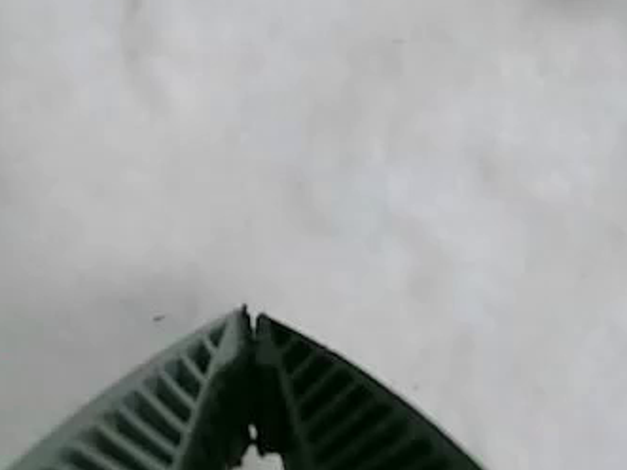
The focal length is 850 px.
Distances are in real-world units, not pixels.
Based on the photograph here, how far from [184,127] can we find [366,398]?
65mm

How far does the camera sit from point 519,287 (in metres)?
0.140

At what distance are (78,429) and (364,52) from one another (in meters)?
0.081

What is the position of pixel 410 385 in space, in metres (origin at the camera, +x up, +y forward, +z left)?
(-0.024, 0.141, -0.016)

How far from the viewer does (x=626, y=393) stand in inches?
5.36

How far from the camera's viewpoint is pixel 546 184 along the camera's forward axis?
5.57 inches

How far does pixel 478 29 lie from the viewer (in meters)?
0.146

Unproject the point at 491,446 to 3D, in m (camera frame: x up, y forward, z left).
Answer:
(-0.033, 0.138, -0.028)

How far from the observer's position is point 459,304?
0.464 ft

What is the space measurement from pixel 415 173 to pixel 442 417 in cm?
4.0

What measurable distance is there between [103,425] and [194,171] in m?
0.059

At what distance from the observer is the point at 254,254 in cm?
14.7

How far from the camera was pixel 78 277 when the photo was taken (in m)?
0.151

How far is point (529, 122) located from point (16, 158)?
92mm

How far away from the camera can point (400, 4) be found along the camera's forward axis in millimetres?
149

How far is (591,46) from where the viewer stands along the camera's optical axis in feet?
0.470

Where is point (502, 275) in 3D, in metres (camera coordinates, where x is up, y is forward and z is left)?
(-0.007, 0.141, -0.031)

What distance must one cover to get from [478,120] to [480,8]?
2.0 centimetres
